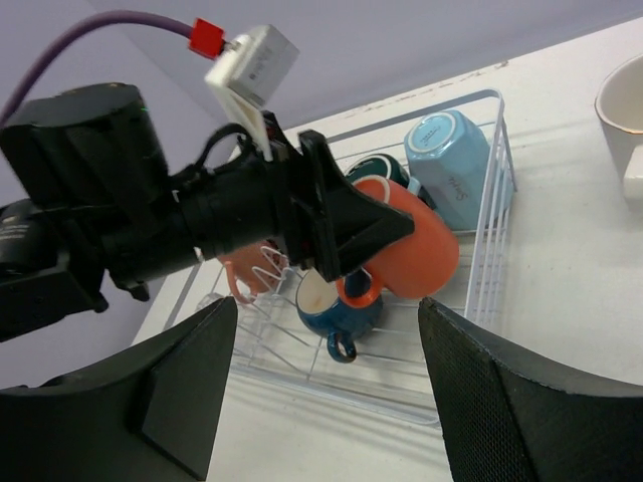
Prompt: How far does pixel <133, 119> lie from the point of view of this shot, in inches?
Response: About 7.5 in.

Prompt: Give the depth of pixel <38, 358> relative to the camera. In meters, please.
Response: About 0.717 m.

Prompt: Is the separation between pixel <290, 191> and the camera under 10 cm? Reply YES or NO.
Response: NO.

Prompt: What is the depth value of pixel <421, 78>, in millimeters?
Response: About 679 mm.

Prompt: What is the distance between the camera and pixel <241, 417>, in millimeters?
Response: About 505 mm.

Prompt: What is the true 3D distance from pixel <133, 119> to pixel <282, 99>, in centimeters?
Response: About 69.7 cm.

